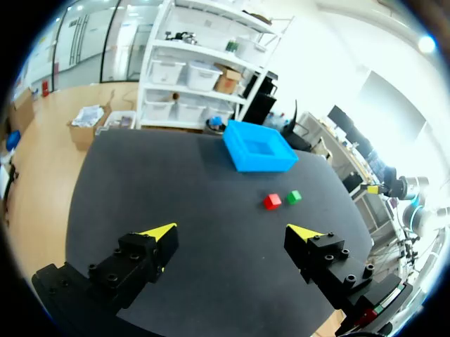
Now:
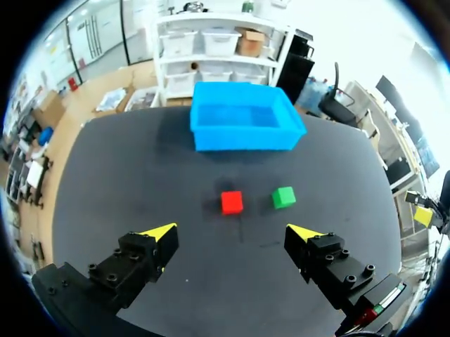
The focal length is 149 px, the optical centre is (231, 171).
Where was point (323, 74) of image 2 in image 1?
[280, 109]
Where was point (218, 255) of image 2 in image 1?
[275, 234]
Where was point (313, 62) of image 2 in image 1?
[275, 100]
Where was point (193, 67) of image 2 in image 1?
[173, 98]
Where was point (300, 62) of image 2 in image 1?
[264, 100]
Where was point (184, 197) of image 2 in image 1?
[243, 201]
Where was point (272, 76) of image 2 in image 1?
[239, 112]
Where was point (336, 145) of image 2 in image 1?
[307, 166]
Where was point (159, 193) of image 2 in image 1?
[225, 200]
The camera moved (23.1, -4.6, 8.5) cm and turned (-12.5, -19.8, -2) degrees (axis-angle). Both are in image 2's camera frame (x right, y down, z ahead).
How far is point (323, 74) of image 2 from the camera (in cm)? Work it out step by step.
In image 1: (280, 109)
Lens distortion: too large to triangulate
Depth ≈ 143.5 cm
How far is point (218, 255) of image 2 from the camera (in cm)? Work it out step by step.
In image 1: (275, 234)
Lens distortion: too large to triangulate
Depth ≈ 21.1 cm
